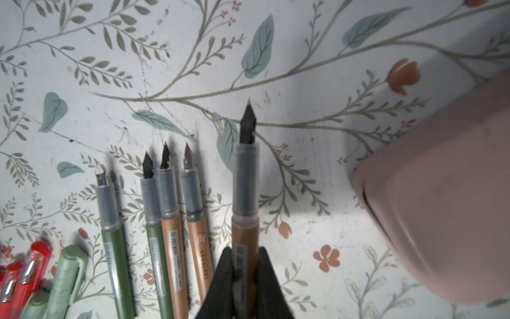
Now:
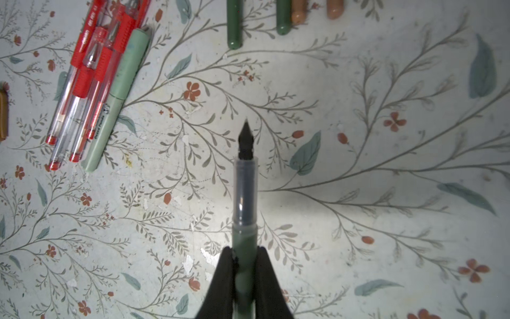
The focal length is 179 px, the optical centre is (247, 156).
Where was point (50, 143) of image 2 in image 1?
out of view
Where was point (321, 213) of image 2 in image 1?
out of view
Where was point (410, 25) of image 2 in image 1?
out of view
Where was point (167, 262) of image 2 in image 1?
out of view
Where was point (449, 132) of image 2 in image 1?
out of view
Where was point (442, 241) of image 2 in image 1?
out of view
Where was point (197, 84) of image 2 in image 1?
out of view
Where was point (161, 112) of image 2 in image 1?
out of view
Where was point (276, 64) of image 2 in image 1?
out of view
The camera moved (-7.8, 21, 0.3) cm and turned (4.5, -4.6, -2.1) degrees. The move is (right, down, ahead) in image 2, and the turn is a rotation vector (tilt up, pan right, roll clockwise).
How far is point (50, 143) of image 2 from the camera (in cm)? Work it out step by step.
Same point in image 1: out of view, so can't triangulate
Depth: about 19.0 cm
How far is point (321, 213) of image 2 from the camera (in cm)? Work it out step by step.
Same point in image 1: out of view, so can't triangulate
Depth: about 13.6 cm
